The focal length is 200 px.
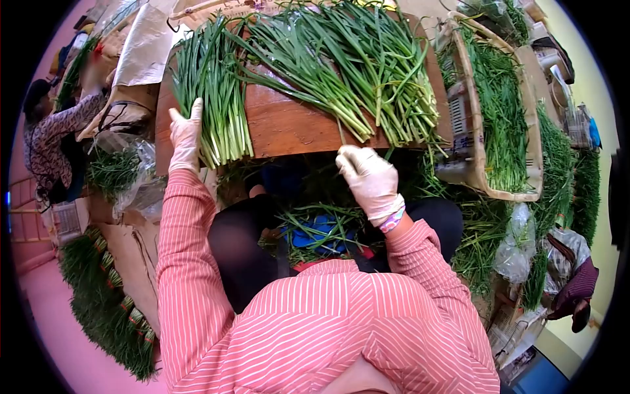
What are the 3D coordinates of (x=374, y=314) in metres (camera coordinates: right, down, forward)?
(0.062, 0.125, 0.188)

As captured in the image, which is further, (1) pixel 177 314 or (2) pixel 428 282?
(2) pixel 428 282

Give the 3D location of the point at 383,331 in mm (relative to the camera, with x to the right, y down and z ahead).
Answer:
(68, 136, 167)

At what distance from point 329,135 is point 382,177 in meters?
0.163

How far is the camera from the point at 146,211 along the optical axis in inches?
29.47

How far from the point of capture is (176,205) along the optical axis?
10.35 inches

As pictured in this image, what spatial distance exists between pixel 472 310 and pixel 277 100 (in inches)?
20.53

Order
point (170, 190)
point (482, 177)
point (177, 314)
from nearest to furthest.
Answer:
point (177, 314) < point (170, 190) < point (482, 177)

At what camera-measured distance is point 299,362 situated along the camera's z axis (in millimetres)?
144

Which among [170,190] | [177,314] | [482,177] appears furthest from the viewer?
[482,177]

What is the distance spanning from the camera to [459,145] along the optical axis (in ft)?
1.679

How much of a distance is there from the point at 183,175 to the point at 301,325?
288mm

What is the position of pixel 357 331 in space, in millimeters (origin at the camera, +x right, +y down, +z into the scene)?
(41, 134, 171)

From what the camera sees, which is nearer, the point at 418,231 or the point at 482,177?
the point at 418,231

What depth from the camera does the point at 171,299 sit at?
175mm

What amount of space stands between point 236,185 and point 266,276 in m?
0.490

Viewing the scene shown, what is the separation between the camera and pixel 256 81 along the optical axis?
38.1cm

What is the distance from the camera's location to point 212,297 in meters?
0.219

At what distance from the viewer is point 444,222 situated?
1.166 ft

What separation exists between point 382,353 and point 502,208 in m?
1.072

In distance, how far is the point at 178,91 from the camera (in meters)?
0.364

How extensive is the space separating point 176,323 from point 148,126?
3.759 feet
